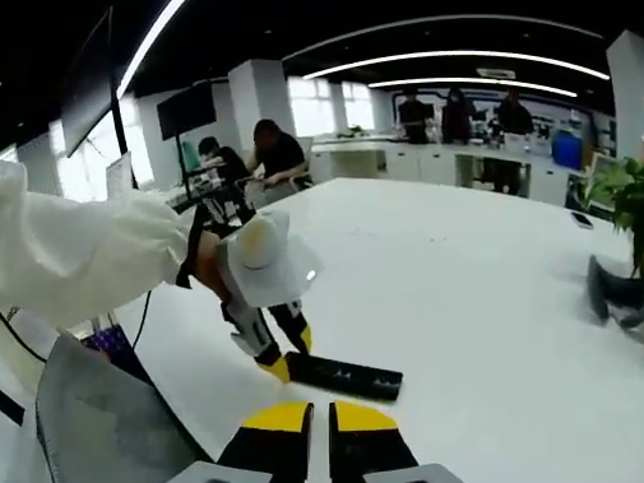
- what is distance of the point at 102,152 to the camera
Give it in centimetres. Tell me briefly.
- 235 cm from the camera.
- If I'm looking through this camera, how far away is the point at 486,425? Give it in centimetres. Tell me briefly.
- It's 19 cm away.
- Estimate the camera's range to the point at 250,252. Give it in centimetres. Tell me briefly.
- The point at 250,252 sits about 19 cm away.
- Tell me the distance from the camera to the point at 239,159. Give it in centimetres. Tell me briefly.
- 242 cm or so.
